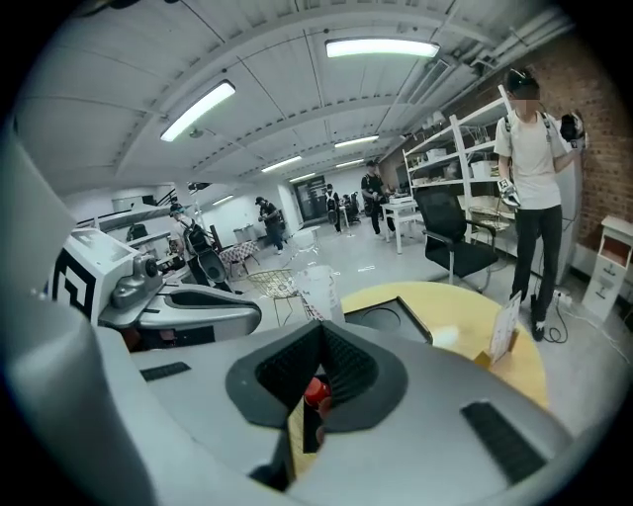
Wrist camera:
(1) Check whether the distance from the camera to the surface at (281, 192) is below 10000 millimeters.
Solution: Yes
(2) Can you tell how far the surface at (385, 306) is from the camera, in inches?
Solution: 12.7 inches
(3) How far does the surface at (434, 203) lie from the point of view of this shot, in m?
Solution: 1.137 meters
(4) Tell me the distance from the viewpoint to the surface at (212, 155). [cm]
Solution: 273.7 centimeters
